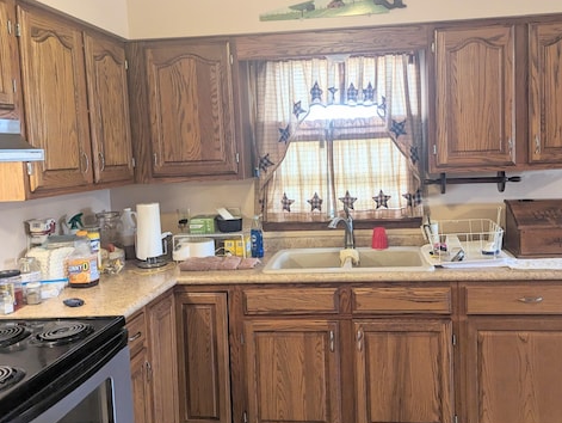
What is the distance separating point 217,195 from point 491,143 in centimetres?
157

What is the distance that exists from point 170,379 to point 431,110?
1832 mm

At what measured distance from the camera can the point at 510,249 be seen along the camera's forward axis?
2687mm

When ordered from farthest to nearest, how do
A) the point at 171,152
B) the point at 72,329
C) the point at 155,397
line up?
the point at 171,152 → the point at 155,397 → the point at 72,329

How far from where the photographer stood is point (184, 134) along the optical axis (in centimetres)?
282

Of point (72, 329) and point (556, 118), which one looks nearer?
point (72, 329)

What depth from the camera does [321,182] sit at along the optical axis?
3.02 metres

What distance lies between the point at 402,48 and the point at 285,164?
36.7 inches

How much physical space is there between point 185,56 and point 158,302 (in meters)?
1.29

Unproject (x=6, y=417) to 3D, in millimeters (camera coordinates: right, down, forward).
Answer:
(-700, 525, 1399)

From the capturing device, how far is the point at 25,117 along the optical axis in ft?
6.71

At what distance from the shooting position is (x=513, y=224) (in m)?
2.63

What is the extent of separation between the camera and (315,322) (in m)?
2.47

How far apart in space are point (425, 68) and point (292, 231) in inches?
46.7

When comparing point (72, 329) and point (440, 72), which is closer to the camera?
point (72, 329)

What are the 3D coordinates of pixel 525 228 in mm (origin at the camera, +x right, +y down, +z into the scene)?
(1219, 86, 2512)

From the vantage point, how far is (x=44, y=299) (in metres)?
2.24

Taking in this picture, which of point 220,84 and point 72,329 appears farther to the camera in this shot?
point 220,84

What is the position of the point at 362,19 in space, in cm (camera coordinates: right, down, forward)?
(41, -97, 258)

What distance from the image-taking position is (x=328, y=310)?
246cm

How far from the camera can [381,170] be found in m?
2.95

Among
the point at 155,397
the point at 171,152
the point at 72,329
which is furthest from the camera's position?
the point at 171,152

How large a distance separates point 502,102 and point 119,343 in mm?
2054
